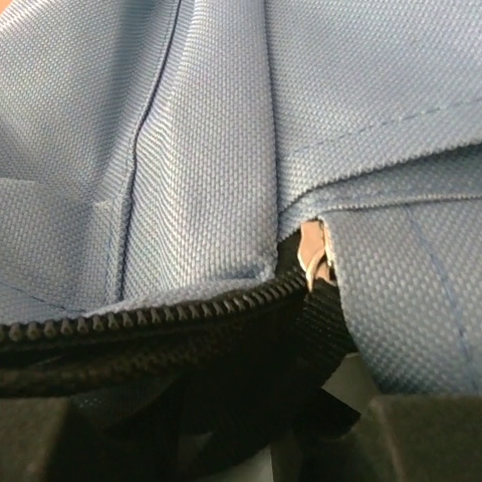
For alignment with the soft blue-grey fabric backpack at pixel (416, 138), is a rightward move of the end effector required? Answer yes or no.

yes

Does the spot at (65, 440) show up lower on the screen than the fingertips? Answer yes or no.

yes

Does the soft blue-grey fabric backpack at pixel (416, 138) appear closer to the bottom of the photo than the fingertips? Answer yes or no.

no

